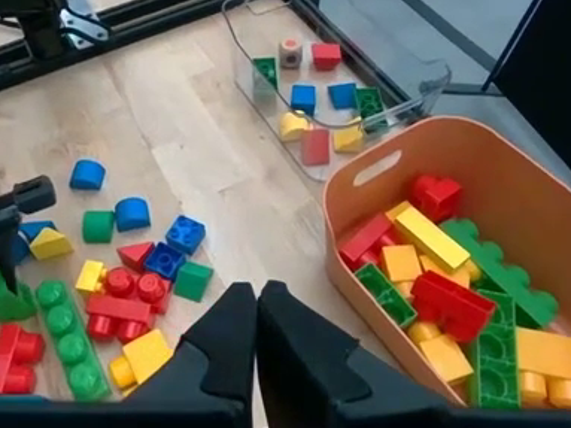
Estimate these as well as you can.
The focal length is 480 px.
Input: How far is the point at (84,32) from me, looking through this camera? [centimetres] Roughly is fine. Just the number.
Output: 66
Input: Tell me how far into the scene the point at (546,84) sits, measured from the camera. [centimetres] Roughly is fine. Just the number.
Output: 167
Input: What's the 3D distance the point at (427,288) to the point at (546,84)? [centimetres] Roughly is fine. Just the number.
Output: 147
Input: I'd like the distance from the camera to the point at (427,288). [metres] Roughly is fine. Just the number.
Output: 0.46
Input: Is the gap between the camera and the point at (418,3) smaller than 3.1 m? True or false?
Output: true
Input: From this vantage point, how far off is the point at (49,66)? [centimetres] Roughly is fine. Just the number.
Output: 66
